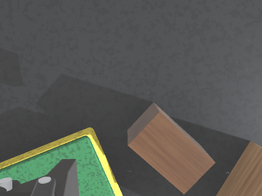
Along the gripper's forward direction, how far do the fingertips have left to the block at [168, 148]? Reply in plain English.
0.040 metres more.

